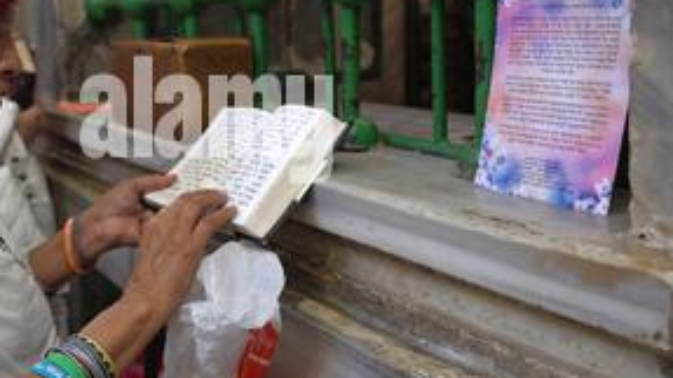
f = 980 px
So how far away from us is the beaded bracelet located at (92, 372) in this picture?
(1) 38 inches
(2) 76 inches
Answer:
1
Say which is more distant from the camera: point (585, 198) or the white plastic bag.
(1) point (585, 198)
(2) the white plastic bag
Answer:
2
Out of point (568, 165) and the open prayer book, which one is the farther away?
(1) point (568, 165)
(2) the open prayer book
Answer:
2
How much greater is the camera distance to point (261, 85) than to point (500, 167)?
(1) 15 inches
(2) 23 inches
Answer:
1
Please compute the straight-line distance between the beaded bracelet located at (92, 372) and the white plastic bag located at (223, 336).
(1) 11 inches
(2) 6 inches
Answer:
2
